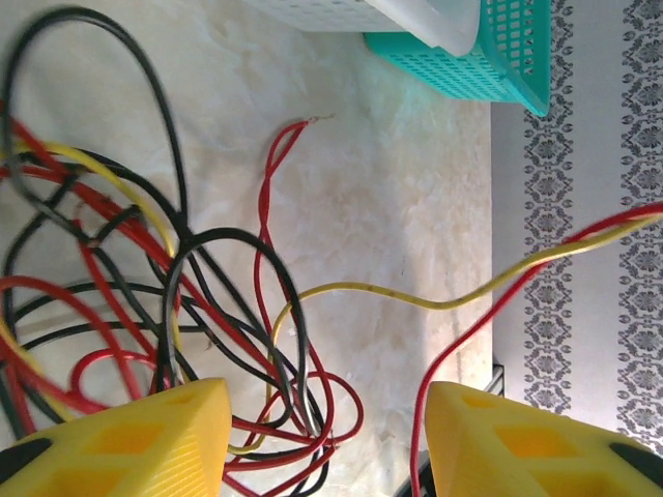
**Robot, how far forward along the tool axis is the white basket seen at <442, 23> from your fingertips?
[a] 32.2 cm [b] 3.3 cm [c] 7.1 cm [d] 15.1 cm**
[d]

**What's the range from the camera to the teal basket seen at <505, 67>?
[a] 133.8 cm [b] 287.7 cm [c] 62.3 cm [d] 29.0 cm**
[d]

**Does reaching the white basket seen at <442, 23> mean moving the hand left or right?
[a] left [b] right**
[b]

**how much left or right till im lined up with the teal basket seen at <505, 67>
[a] 12.7 cm to the right [b] 12.7 cm to the left**
[a]

**What up/down adjustment of the end effector, in its own frame, centers it on the white basket seen at <442, 23>?
[a] 8.5 cm up [b] 8.5 cm down**
[a]

